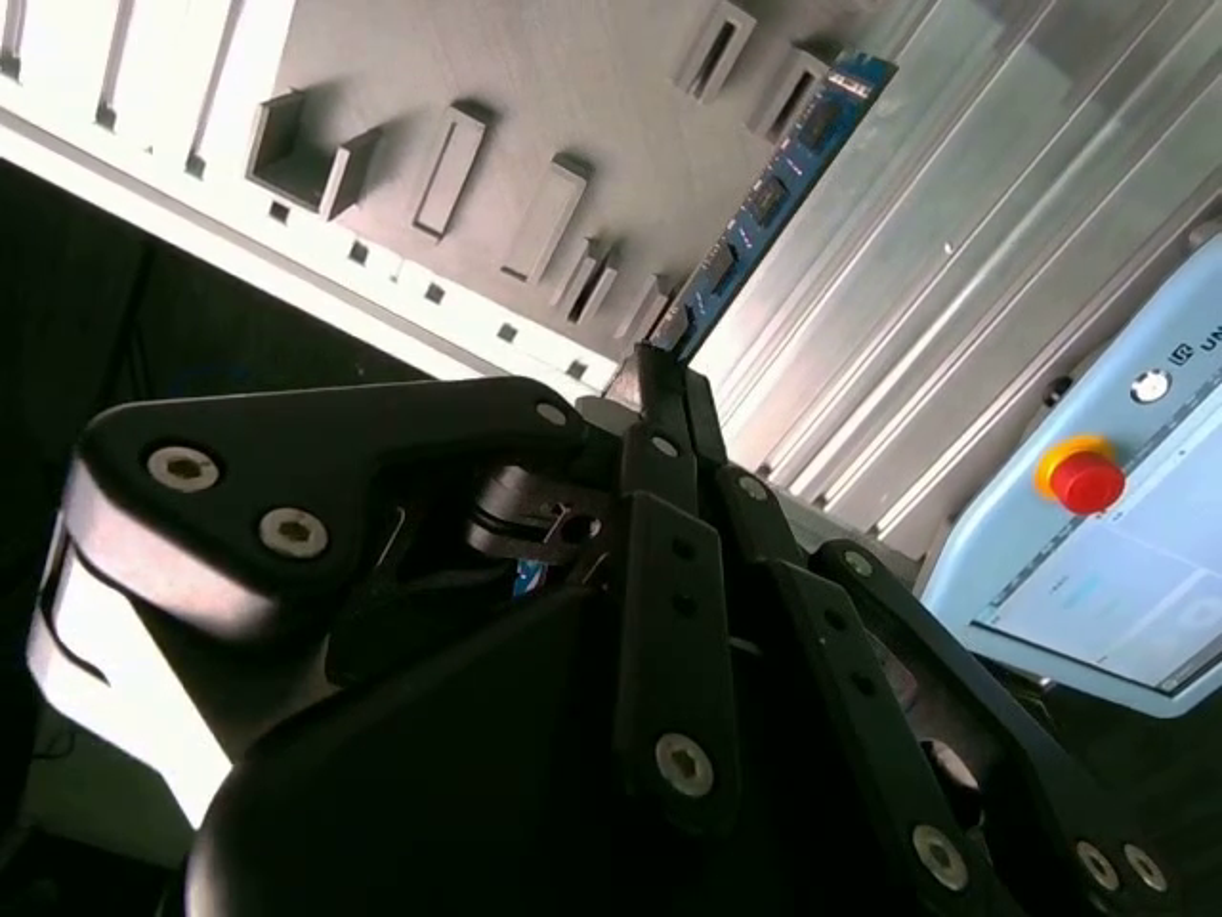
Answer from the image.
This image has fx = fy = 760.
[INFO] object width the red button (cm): 3.0
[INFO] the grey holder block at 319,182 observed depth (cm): 32.1
